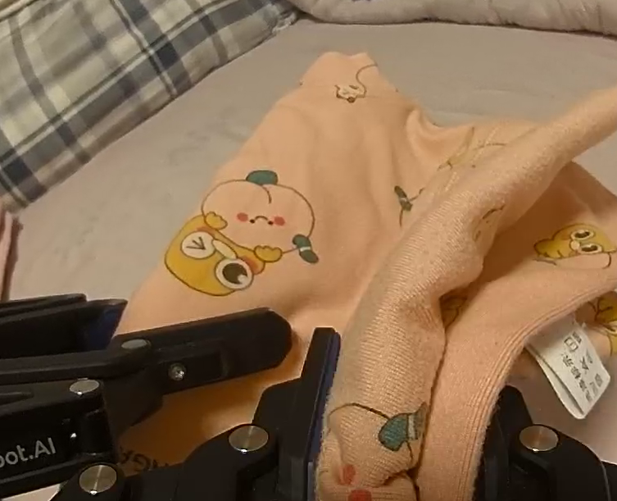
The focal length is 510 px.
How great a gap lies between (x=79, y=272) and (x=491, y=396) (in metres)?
0.367

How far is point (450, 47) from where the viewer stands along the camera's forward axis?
43.9 cm

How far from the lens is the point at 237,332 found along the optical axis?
0.442 feet

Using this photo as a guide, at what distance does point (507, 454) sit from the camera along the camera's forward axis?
7.3 cm

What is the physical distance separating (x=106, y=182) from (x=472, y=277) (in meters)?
0.445

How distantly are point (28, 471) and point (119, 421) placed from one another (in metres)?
0.025

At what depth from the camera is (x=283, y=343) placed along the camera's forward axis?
0.144 metres

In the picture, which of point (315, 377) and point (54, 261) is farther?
point (54, 261)

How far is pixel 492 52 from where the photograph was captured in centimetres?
41.1

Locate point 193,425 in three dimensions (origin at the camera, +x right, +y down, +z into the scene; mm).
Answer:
(-33, 48, 130)

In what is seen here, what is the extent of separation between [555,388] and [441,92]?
34.1 cm

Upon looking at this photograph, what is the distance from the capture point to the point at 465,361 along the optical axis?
0.272ft

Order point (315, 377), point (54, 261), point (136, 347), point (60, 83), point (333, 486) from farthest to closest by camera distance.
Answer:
point (60, 83), point (54, 261), point (136, 347), point (315, 377), point (333, 486)

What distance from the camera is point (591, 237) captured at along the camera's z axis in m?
0.104

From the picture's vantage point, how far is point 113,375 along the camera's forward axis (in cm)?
10.7

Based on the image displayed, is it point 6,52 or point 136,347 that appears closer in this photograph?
point 136,347

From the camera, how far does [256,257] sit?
0.529 feet

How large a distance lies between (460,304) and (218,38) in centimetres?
57.0

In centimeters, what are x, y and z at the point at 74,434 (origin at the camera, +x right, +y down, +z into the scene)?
(-4.9, 3.8, 9.0)

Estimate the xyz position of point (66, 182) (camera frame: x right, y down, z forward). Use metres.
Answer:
(-0.267, -0.068, 0.495)

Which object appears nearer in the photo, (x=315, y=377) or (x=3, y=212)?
(x=315, y=377)

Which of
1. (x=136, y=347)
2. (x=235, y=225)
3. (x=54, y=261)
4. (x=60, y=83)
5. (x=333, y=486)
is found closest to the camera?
(x=333, y=486)

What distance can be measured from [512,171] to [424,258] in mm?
27
